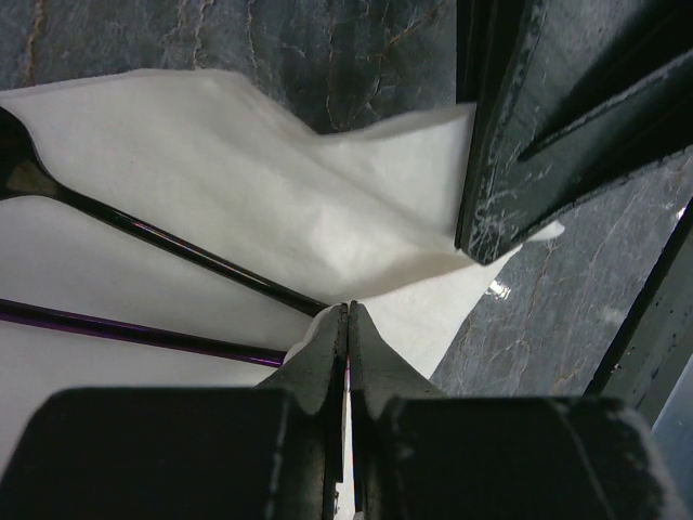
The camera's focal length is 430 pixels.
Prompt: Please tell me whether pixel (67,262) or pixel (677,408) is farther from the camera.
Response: pixel (677,408)

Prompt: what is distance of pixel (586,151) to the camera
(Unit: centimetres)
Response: approximately 10.0 cm

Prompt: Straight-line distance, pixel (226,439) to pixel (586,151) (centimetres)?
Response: approximately 10.2 cm

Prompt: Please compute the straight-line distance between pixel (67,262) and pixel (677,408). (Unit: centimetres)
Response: approximately 48.2 cm

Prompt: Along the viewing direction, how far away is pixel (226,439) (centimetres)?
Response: approximately 3.3 cm

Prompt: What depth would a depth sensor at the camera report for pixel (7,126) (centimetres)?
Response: approximately 9.6 cm

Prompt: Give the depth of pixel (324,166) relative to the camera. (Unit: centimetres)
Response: approximately 13.7 cm

